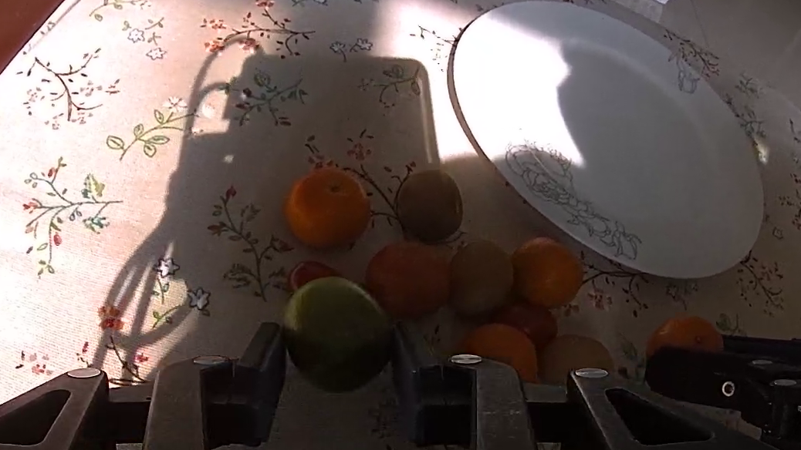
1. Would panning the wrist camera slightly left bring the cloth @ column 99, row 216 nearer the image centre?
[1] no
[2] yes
[2] yes
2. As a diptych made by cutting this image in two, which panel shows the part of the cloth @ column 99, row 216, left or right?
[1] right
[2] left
[2] left
